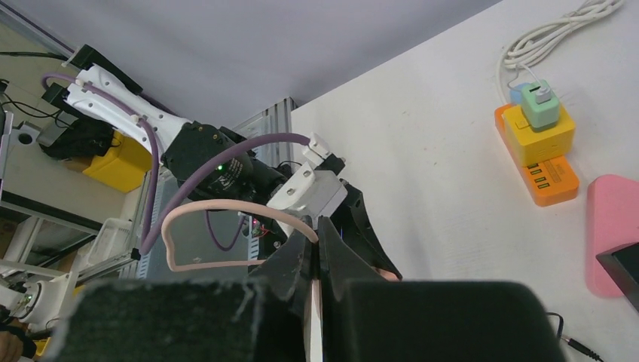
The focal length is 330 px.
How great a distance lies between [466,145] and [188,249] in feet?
2.084

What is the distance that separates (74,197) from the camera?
237.4 centimetres

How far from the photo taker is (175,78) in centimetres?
75.3

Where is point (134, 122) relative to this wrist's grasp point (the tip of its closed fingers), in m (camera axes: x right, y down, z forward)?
(-0.220, -0.091, 0.236)

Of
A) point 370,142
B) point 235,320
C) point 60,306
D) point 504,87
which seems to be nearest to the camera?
point 235,320

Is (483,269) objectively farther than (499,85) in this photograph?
No

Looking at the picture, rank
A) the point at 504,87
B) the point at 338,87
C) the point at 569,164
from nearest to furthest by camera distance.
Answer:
the point at 569,164 → the point at 504,87 → the point at 338,87

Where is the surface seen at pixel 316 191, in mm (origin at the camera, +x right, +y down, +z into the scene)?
(-2, 6, 240)

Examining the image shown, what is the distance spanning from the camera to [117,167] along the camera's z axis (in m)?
2.415

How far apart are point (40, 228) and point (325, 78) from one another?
2.656 metres

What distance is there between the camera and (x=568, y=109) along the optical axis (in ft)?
1.527

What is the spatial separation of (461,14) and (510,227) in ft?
1.635

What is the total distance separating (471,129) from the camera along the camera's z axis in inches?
20.88

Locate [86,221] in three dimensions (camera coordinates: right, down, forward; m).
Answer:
(-1.749, 0.279, 2.409)

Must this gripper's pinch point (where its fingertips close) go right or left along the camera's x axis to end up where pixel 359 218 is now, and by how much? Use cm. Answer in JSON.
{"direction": "right", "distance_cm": 4.0}

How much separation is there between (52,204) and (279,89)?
2.304 meters

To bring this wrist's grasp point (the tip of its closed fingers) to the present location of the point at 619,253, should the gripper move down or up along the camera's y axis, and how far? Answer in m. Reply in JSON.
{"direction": "down", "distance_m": 0.048}

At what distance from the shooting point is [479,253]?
1.449ft

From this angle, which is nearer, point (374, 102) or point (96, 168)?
point (374, 102)

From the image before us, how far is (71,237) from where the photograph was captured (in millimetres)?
2523

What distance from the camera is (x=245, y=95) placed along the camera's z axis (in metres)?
0.814

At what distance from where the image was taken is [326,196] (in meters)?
0.244

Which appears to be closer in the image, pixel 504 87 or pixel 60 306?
pixel 504 87

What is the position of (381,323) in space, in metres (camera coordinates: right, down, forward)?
(0.006, 0.014, 0.031)

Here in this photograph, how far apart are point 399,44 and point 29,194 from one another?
2566 millimetres

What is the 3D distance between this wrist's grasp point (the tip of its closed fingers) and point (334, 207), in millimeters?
104

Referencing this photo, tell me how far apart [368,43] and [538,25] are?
0.324 m
